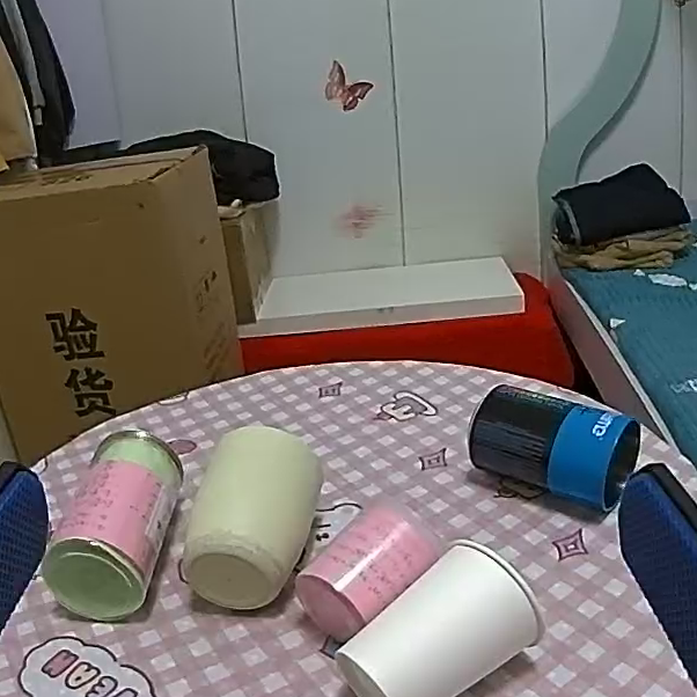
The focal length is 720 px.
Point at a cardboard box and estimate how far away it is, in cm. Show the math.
Location: (248, 225)
Edge pixels: (246, 206), (258, 304)
Apparent span = √((258 - 246)² + (304 - 206)²) = 99 px
Physical span ≈ 23.7 cm
Distance from the camera = focal length × physical span / apparent span = 720 × 23.7 / 99 = 172.4 cm
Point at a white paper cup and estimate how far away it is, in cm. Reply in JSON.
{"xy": [467, 617], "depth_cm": 30.4}
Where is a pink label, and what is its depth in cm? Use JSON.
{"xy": [126, 507], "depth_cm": 41.9}
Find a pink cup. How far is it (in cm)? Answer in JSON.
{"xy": [371, 565], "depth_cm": 36.2}
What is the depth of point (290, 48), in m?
1.79
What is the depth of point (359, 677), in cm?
30.4
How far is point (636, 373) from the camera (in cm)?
118.6
